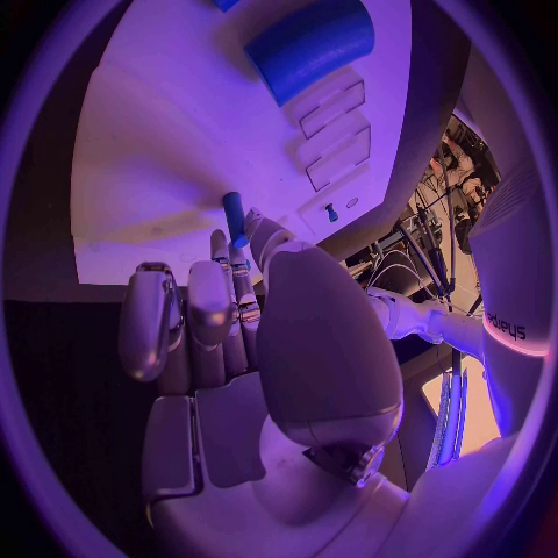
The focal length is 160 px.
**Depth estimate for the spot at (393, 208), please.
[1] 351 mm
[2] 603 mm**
[1]

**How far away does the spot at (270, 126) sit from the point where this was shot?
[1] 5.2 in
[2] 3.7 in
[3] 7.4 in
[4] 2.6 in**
[2]

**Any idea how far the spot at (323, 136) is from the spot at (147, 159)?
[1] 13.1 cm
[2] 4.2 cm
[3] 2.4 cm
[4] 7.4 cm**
[1]

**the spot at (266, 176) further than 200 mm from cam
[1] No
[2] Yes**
[1]

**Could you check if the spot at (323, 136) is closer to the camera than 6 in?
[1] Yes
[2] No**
[1]

